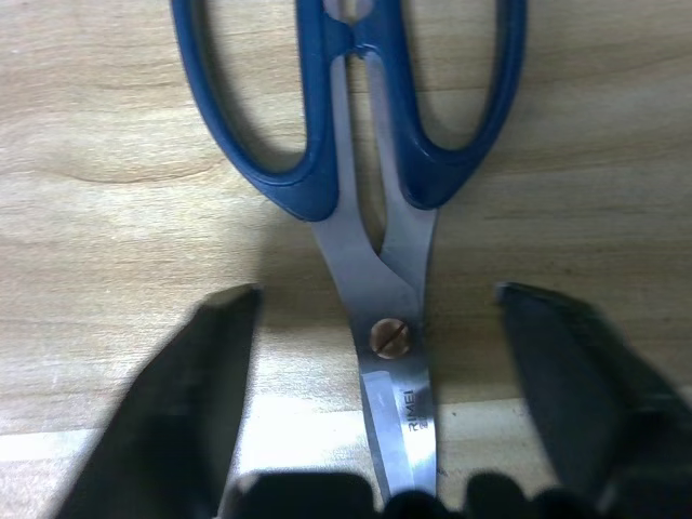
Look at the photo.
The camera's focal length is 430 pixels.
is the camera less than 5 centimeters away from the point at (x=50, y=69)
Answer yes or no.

No.

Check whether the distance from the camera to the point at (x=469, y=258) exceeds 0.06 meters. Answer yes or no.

Yes.

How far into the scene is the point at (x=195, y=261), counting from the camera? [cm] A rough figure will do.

I'd estimate 11 centimeters.

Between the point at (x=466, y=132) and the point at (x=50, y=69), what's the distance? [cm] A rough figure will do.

They're about 11 centimeters apart.

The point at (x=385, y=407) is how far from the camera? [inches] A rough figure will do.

Roughly 4 inches.

